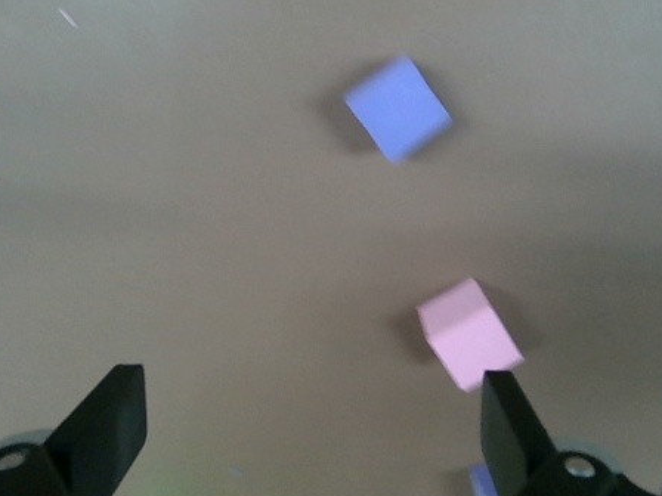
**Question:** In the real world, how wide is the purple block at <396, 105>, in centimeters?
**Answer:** 5.8 cm

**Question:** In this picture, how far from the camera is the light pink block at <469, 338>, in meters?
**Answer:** 0.491 m

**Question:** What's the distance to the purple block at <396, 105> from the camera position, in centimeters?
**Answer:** 45.0 cm

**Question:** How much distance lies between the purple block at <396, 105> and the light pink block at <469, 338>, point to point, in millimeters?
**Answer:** 210 mm

